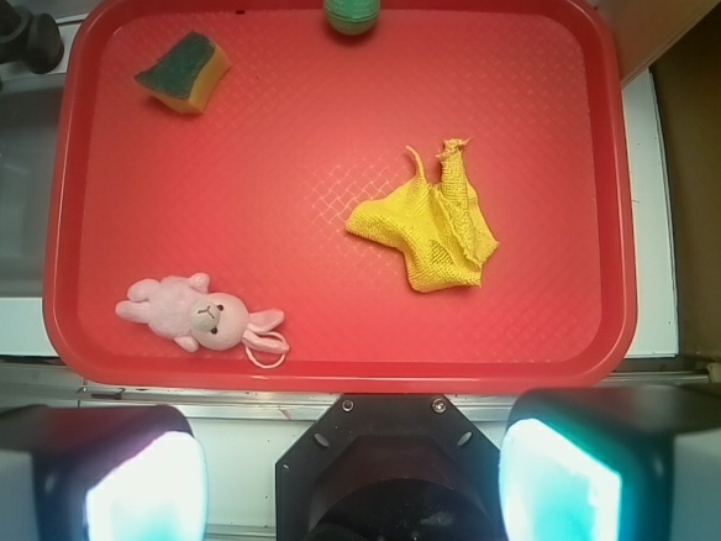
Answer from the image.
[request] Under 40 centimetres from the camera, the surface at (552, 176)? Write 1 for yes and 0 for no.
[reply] 1
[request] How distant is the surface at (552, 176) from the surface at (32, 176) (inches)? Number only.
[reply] 15.7
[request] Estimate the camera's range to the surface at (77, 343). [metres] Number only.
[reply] 0.267
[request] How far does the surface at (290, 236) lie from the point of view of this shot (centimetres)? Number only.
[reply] 28.9
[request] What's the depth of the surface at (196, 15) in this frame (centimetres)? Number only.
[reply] 30.9
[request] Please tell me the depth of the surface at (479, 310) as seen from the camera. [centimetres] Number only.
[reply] 28.8
